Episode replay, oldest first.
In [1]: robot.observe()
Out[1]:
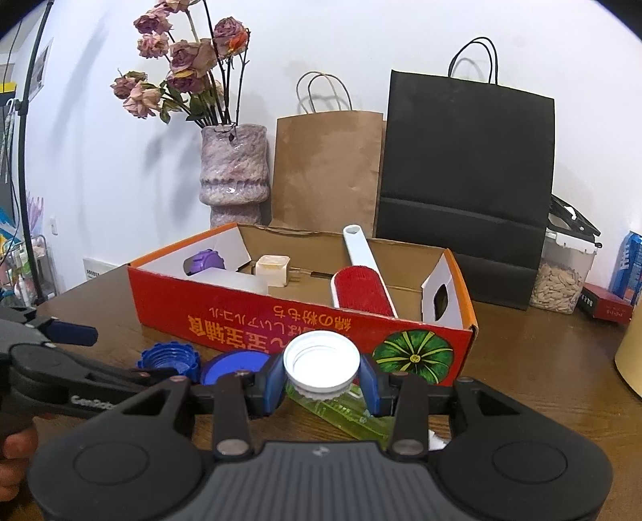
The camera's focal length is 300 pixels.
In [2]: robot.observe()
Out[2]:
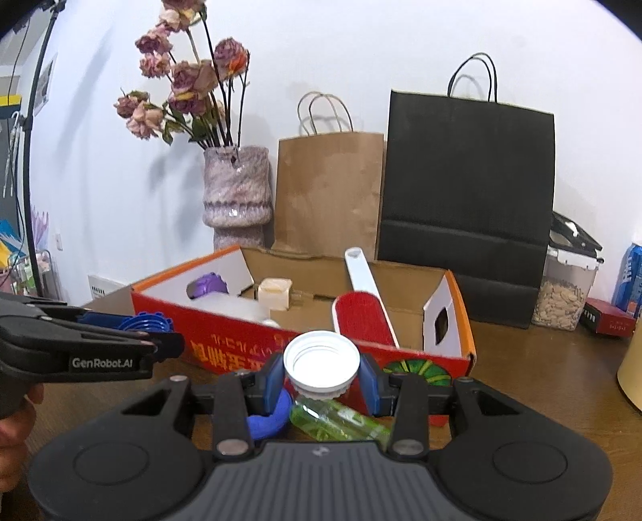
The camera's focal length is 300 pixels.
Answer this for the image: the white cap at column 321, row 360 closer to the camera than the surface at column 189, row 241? yep
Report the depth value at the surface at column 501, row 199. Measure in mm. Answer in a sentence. Relative to the camera, the surface at column 501, row 199 sits at a depth of 346 millimetres.
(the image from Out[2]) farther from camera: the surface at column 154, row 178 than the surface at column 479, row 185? yep
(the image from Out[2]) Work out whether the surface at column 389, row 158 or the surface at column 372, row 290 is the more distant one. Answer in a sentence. Of the surface at column 389, row 158 and the surface at column 372, row 290, the one farther from the camera is the surface at column 389, row 158.
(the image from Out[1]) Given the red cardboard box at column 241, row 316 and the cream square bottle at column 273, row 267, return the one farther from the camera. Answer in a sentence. For the red cardboard box at column 241, row 316 versus the cream square bottle at column 273, row 267, the deeper object is the cream square bottle.
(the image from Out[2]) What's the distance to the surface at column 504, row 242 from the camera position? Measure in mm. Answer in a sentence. The estimated depth of the surface at column 504, row 242 from the camera is 361 millimetres.
